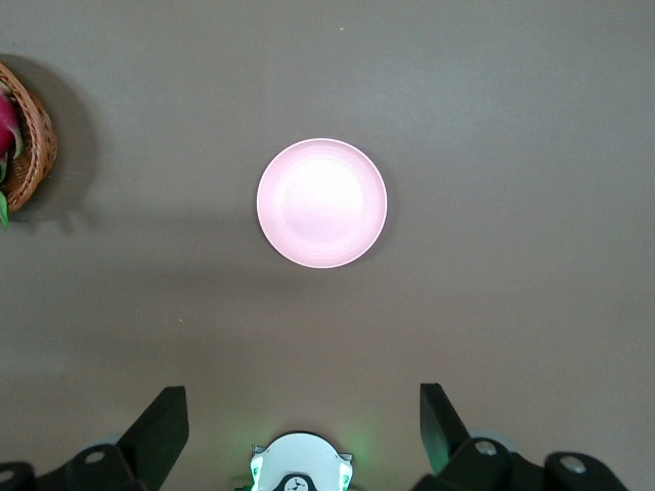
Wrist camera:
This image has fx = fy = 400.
width of the pink plate at 321,193 in scene: 7.6 inches
depth at the pink plate at 321,193: 23.8 inches
